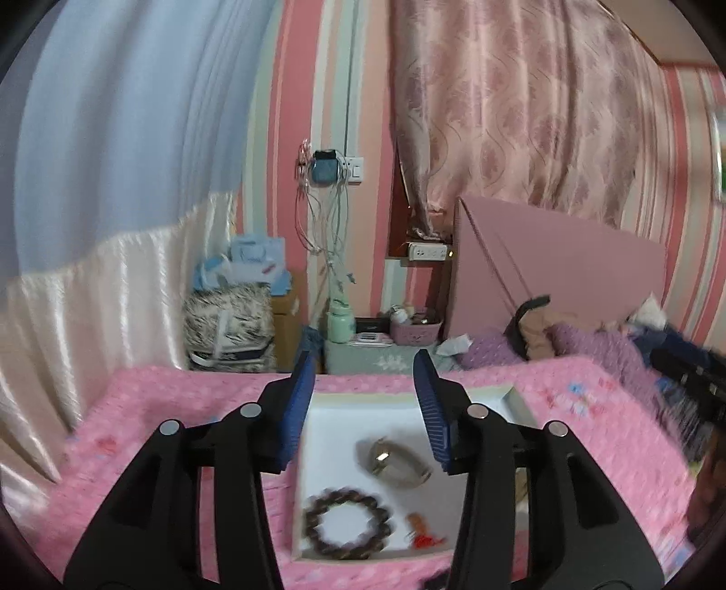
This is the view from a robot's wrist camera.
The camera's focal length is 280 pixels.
Distance of the spot at pixel x=345, y=259 from the lens, in inches?
Answer: 40.7 inches
the camera and the spot at pixel x=345, y=317 more than 22 inches apart? True or false?
Answer: true
Is the separation between the spot at pixel x=283, y=183 and the camera under 26 inches? True or false?
Answer: false
